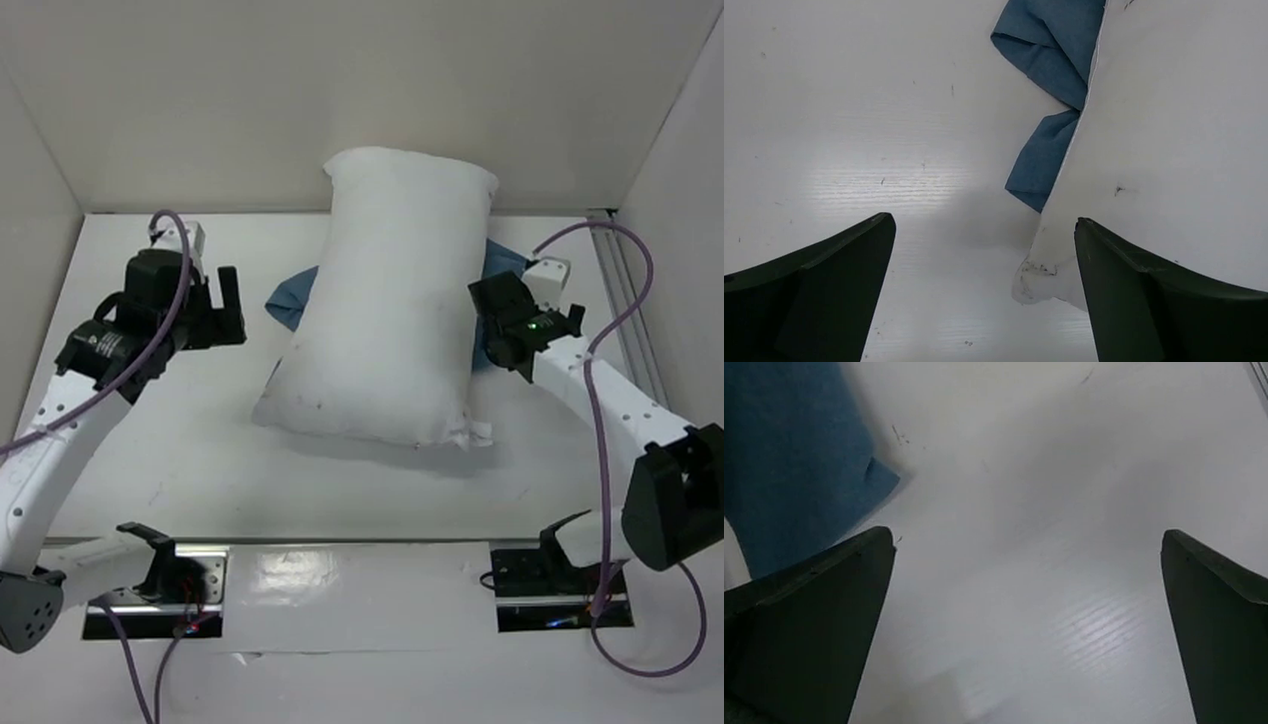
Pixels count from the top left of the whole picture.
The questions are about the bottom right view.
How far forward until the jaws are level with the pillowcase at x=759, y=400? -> 9.4 cm
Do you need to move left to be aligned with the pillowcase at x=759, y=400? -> Yep
